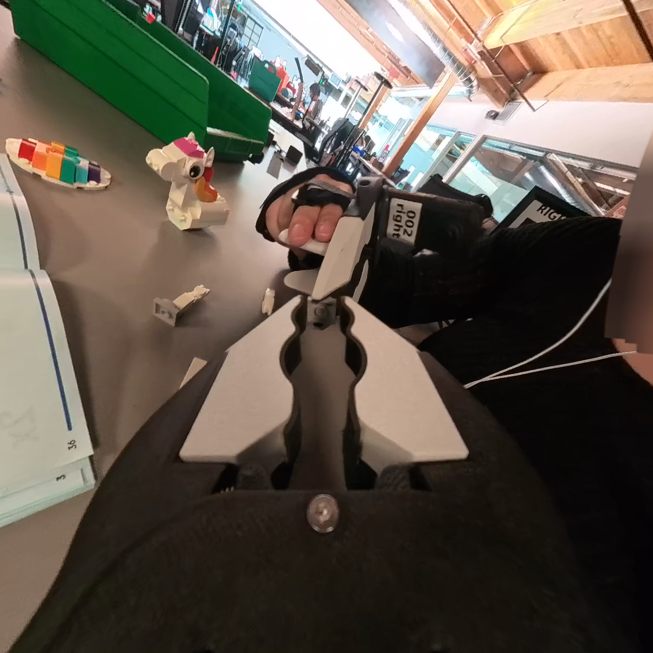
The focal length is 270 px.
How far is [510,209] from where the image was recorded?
439.4 cm

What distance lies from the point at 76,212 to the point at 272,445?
0.256 meters

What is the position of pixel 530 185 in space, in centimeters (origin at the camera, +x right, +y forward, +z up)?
(323.7, 434.3, 223.5)

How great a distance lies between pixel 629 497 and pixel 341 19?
23.312 ft

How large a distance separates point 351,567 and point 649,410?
25.0 cm

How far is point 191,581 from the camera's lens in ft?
0.138

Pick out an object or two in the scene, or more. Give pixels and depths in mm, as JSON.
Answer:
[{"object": "green bin", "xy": [116, 67], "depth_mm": 354}, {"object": "half-built white toy unicorn", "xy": [187, 187], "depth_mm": 240}, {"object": "open instruction booklet", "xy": [32, 335], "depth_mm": 120}, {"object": "small grey brick", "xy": [320, 314], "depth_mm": 153}, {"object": "white oval plate", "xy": [58, 164], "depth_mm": 219}]

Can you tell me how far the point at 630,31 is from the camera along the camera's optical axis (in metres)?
2.941

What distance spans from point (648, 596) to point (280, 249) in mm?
405

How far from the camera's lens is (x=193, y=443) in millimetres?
66

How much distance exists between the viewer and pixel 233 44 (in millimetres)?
4506

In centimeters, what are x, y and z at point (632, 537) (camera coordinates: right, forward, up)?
(17.1, 15.4, -11.8)

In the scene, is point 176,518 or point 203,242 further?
point 203,242

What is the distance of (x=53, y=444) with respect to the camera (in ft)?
0.358

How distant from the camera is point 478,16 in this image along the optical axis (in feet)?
13.368

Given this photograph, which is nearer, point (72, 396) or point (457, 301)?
point (72, 396)

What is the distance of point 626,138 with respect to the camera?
314.8 centimetres

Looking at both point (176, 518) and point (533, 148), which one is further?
point (533, 148)
